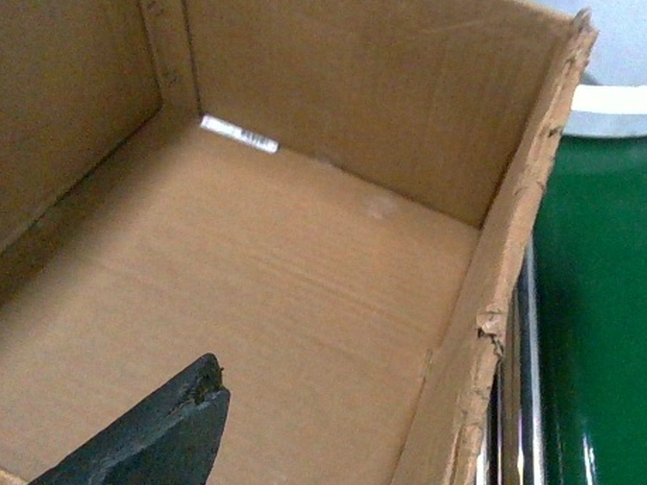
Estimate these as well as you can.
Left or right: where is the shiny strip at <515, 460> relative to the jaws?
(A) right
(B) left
A
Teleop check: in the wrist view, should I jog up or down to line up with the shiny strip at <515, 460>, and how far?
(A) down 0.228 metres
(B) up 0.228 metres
A
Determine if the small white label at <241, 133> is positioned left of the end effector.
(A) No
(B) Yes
B
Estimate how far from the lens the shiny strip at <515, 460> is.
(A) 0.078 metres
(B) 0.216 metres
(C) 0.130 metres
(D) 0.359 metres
D
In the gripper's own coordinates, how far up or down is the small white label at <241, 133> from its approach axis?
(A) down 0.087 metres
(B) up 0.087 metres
A
